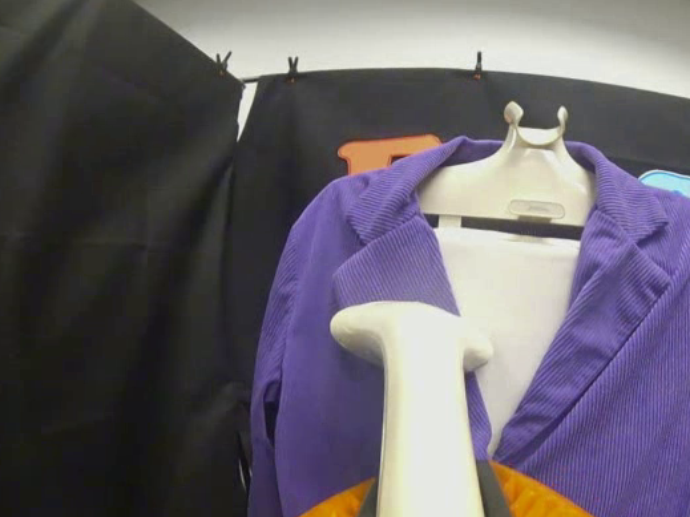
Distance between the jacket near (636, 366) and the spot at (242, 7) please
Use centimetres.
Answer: 197.5 cm
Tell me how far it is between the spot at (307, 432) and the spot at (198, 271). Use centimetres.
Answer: 91.2 cm
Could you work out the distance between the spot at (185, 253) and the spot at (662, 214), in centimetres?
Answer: 107.4 cm
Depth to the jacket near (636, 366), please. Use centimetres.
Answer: 28.2 cm
